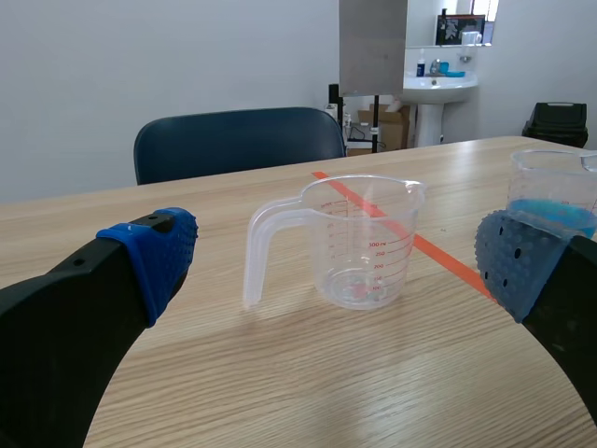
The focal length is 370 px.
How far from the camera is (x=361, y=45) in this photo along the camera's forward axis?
1.265 metres

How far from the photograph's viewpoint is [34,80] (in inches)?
37.48

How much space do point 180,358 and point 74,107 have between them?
105.6 centimetres

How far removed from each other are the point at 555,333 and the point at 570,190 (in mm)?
299

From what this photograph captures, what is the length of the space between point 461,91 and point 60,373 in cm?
256.5

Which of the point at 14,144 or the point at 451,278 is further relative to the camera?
the point at 14,144

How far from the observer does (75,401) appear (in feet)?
0.230

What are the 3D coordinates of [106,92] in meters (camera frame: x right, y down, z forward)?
(-0.589, -0.417, 1.099)

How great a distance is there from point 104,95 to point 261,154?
65.3 centimetres

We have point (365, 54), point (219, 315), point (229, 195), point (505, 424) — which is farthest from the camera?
point (365, 54)

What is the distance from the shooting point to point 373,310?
0.954 feet

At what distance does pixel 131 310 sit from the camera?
0.287 ft

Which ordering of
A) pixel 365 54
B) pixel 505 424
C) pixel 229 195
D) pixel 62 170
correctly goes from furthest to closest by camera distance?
1. pixel 365 54
2. pixel 62 170
3. pixel 229 195
4. pixel 505 424

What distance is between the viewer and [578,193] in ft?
1.046

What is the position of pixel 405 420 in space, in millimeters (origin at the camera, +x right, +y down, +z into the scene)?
(58, 106, 203)

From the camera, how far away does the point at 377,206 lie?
1.018 ft

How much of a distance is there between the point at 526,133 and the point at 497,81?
38.7 centimetres

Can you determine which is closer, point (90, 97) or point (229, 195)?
point (229, 195)

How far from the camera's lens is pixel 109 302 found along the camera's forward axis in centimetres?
7.9

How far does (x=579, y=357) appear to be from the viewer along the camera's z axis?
0.081m

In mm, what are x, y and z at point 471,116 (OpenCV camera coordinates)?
(1149, -776, 2467)

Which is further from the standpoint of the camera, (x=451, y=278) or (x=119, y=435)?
(x=451, y=278)

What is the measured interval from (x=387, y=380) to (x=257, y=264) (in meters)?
0.121
